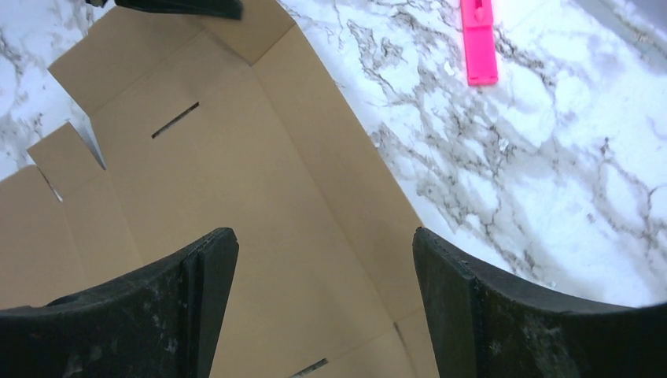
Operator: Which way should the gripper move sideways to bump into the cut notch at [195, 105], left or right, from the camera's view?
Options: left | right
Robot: left
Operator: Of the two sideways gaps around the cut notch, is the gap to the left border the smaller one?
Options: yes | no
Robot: yes
